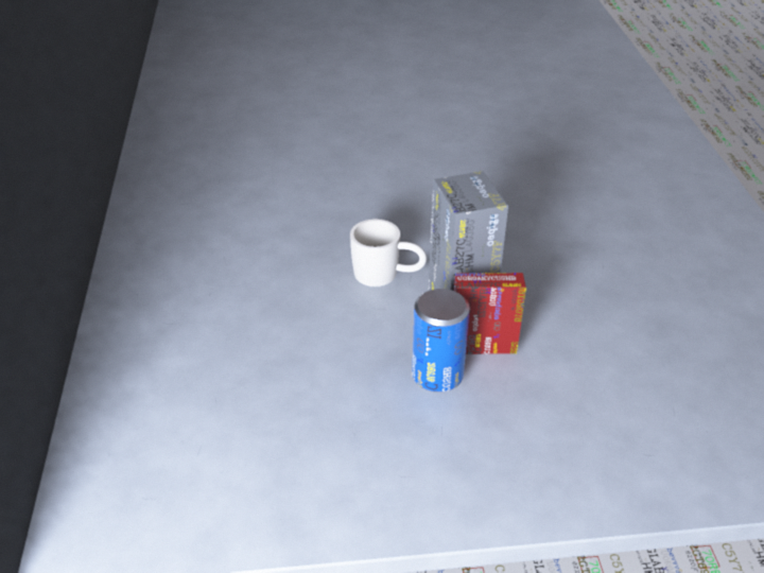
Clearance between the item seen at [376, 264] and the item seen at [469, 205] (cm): 2.3
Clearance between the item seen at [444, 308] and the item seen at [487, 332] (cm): 1.0
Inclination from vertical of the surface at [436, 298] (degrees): 90
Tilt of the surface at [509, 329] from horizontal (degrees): 90
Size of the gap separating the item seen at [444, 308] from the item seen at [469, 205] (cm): 5.4
